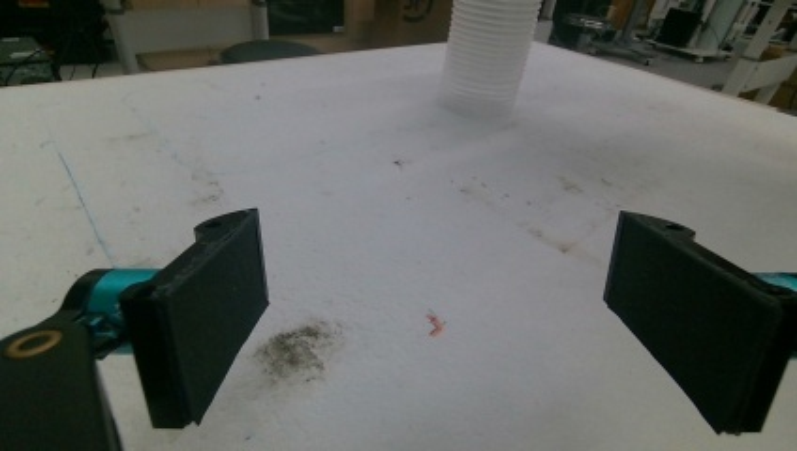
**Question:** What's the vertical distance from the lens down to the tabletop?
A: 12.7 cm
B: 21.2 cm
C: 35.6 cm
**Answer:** A

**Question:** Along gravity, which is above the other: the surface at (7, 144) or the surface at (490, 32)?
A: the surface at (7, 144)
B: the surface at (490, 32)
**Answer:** B

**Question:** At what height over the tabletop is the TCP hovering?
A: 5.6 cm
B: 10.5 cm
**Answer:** A

